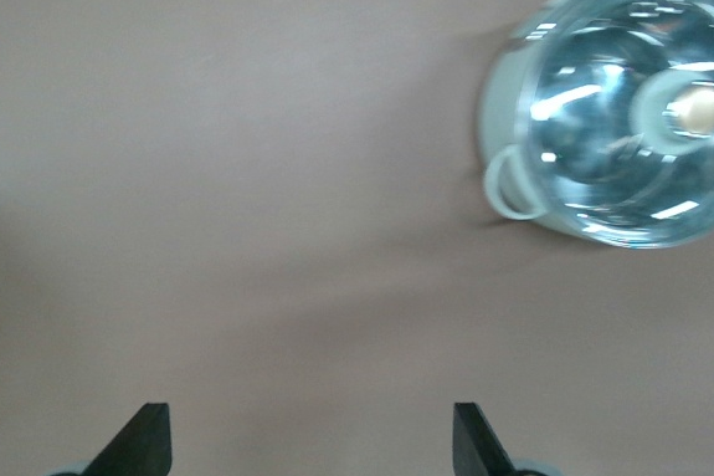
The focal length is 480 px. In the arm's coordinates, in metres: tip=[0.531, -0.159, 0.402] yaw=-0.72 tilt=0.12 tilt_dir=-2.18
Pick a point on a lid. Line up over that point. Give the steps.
Lid: pixel (616, 160)
Spot straight below the gripper: (329, 214)
Error right in the image: about 0.280 m
Error up in the image: about 0.063 m
Image right, in the arm's axes = (cos(yaw), sin(yaw)) = (cos(-0.72), sin(-0.72)) = (0.752, -0.659)
Image up, in the arm's axes = (-sin(yaw), cos(yaw)) = (0.659, 0.752)
Move = error right * image right + error up * image up = 0.280 * (0.752, -0.659) + 0.063 * (0.659, 0.752) = (0.252, -0.137) m
New position = tip + move = (0.531, -0.159) + (0.252, -0.137) = (0.783, -0.296) m
Distance to move = sqrt(0.252^2 + (-0.137)^2) = 0.287 m
Lined up already (within 0.02 m)? 0.287 >= 0.02, so no
